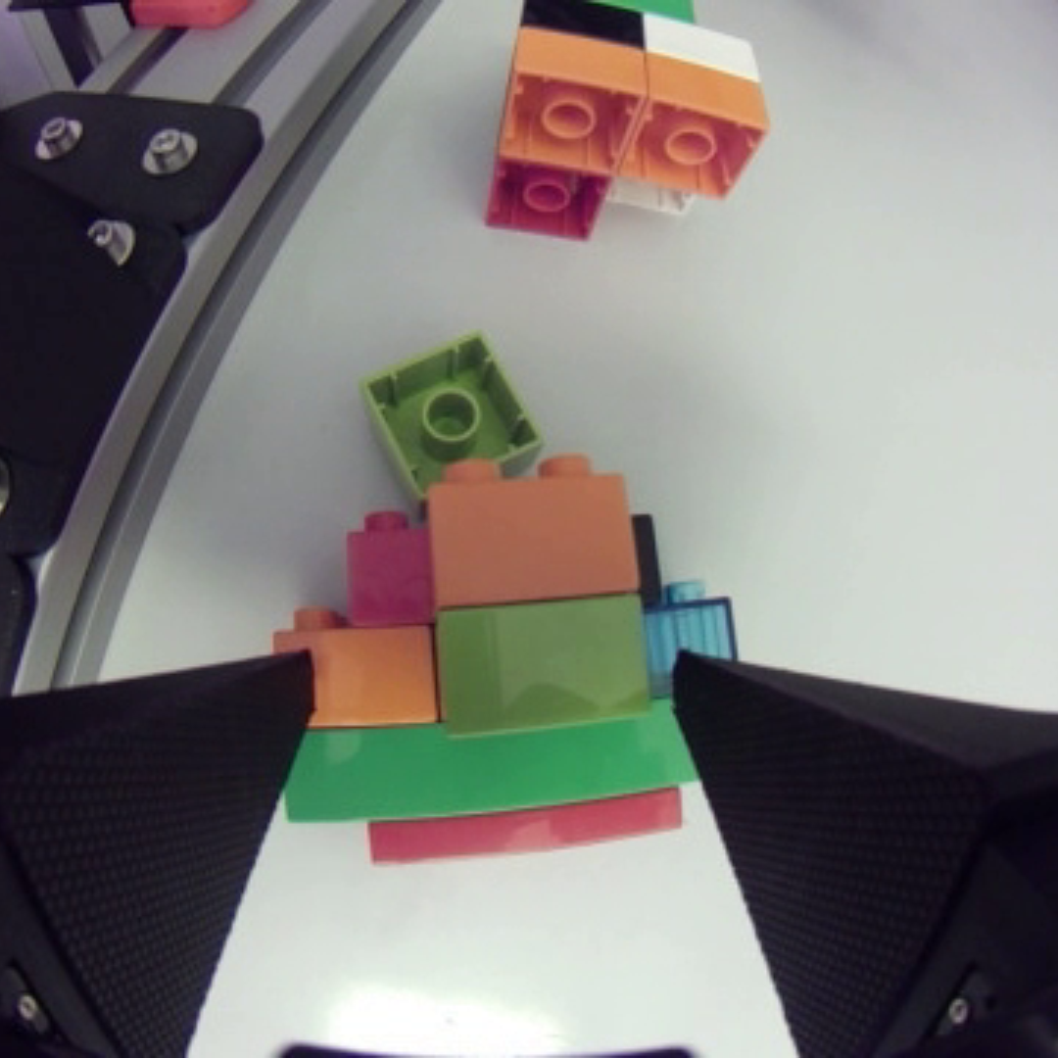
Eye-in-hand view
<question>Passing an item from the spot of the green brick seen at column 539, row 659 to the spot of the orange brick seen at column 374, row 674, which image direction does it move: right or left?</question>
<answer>left</answer>
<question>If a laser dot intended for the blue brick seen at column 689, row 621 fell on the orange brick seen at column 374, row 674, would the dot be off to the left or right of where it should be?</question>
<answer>left</answer>
